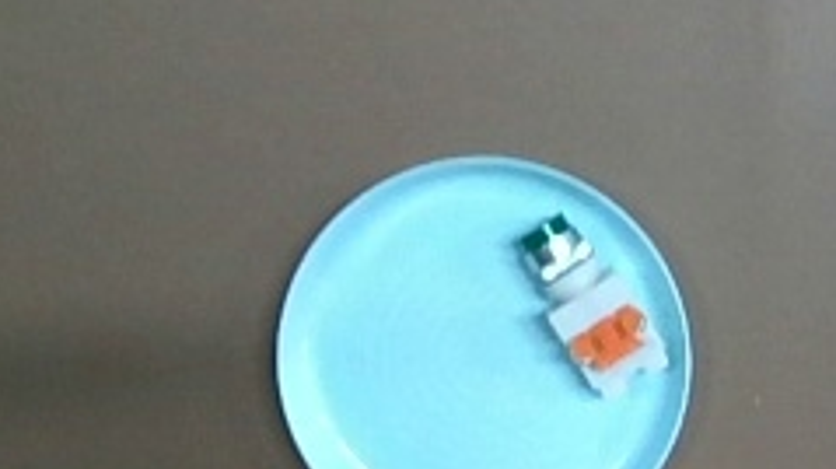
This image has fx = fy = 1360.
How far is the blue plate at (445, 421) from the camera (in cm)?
61.1
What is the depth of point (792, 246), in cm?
61.7
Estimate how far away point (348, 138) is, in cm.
60.7
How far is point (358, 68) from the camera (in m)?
0.60
